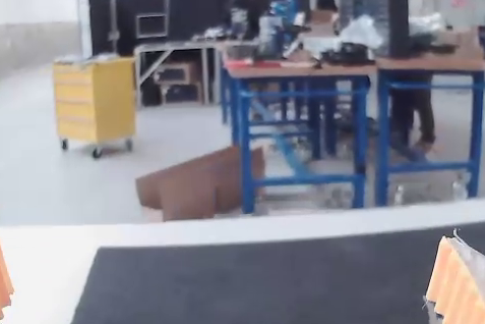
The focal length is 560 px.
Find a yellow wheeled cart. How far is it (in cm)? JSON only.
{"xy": [95, 100], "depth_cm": 454.6}
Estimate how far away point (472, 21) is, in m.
7.118
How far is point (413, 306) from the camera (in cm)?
75.1
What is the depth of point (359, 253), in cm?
94.7
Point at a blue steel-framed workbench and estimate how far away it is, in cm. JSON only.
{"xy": [295, 86], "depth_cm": 311.3}
